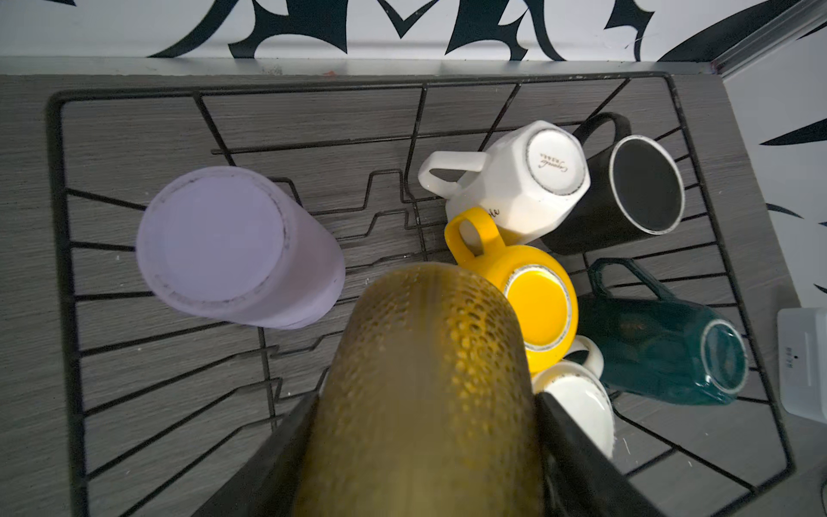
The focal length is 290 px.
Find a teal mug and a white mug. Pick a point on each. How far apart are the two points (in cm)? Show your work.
Teal mug: pixel (673, 350), depth ≈ 20.6 cm
White mug: pixel (526, 180), depth ≈ 18.7 cm
Difference across the image ≈ 15.7 cm
Depth difference = 20.6 - 18.7 = 1.9 cm
Distance = sqrt(difference across the image^2 + depth difference^2) = sqrt(15.7^2 + 1.9^2) = 15.8 cm
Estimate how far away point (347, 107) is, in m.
0.31
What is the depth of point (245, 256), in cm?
12.1
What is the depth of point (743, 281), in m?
0.42
